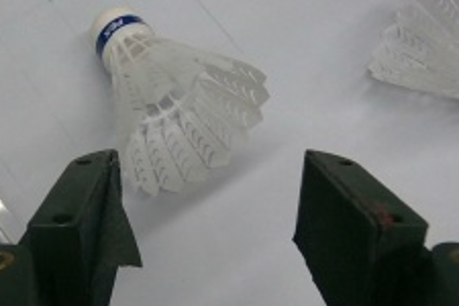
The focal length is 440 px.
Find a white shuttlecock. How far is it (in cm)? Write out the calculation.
Position in the image: (217, 96)
Opposite edges: (128, 177), (188, 47)
Size in the image = √((188 − 128)² + (177 − 47)²) = 143 px
Actual size ≈ 5.5 cm
Depth = focal length × actual size ÷ size in the image = 440 × 5.5 ÷ 143 = 16.9 cm
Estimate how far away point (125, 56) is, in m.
0.171
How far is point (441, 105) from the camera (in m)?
0.221
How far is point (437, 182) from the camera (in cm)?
21.0
